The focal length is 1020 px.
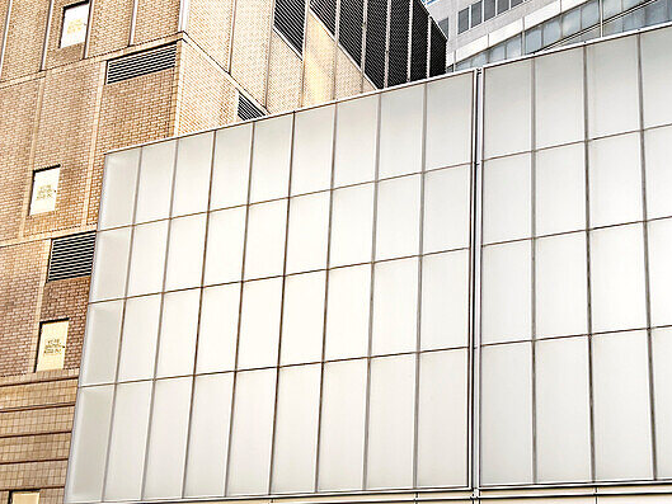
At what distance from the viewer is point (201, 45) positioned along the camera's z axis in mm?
29795

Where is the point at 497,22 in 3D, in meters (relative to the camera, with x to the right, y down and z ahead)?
(9.95, -14.04, 64.44)

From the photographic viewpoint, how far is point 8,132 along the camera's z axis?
31.3 metres

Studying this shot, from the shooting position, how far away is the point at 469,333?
19.1 metres

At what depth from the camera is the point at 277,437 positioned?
65.9ft

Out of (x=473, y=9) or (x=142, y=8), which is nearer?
(x=142, y=8)

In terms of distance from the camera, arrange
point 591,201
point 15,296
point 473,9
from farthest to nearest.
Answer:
point 473,9 > point 15,296 > point 591,201

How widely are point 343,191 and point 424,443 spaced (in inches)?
234

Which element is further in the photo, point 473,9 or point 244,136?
point 473,9

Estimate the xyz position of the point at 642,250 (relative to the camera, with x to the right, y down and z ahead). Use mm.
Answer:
(5448, -10, 18148)

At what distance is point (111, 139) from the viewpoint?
1139 inches

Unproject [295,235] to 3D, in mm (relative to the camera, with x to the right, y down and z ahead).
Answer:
(-866, -330, 21855)

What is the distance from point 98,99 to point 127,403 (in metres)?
11.1

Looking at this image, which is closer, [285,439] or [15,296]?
[285,439]

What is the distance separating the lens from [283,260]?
21.8 metres

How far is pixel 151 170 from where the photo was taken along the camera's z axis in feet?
80.5

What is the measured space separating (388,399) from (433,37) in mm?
33154

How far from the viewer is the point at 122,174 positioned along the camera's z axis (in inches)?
984

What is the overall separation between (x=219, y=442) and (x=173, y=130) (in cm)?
1027

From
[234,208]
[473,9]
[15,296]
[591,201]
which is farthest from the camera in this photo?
[473,9]

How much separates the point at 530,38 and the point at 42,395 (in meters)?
30.2

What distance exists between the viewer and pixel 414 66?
151 feet

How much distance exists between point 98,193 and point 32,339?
4382mm
